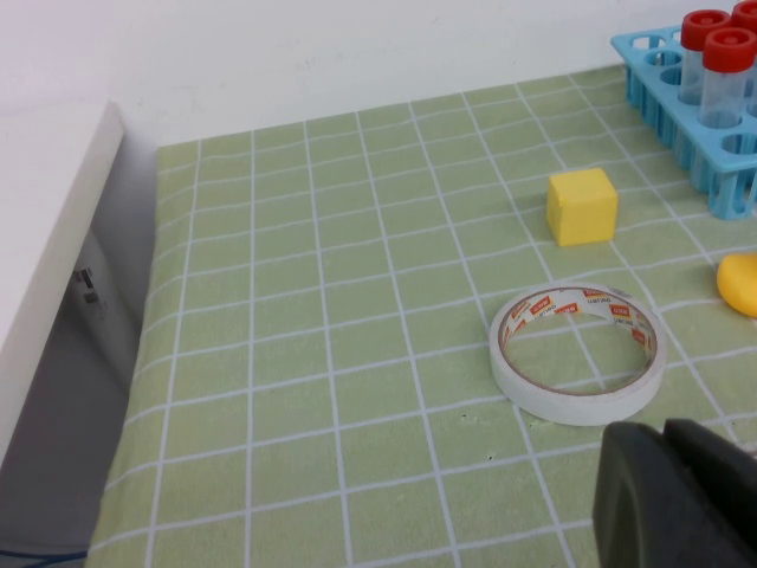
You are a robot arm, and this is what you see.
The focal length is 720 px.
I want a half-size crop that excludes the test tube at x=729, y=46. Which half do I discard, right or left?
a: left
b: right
b
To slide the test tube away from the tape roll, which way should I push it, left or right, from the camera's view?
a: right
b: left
a
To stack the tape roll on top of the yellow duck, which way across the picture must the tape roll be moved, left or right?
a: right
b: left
a
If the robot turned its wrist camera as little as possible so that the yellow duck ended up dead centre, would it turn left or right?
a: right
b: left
a
